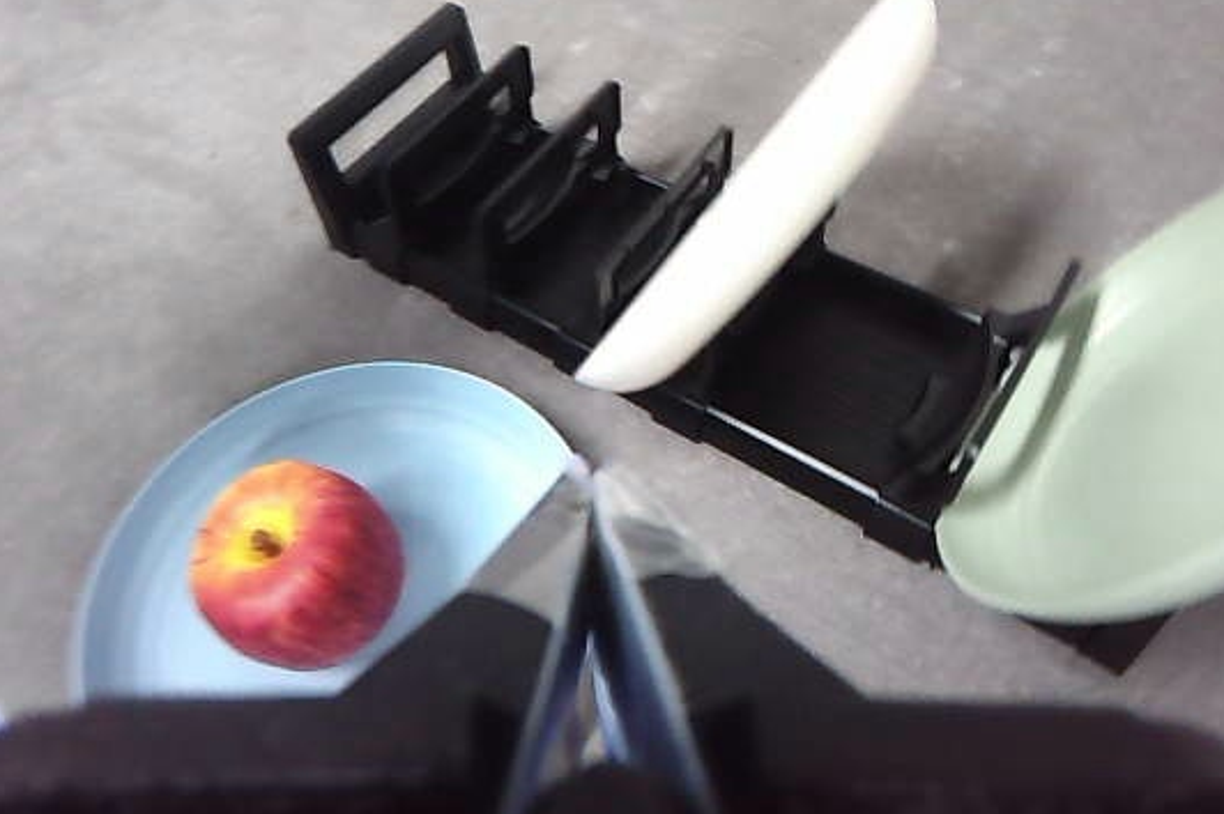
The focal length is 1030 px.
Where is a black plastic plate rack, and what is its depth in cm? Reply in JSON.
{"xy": [854, 385], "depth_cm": 45.4}
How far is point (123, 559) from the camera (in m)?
0.411
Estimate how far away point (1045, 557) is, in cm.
34.6
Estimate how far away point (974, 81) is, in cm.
57.4
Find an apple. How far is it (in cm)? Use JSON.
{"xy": [295, 553], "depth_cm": 35.6}
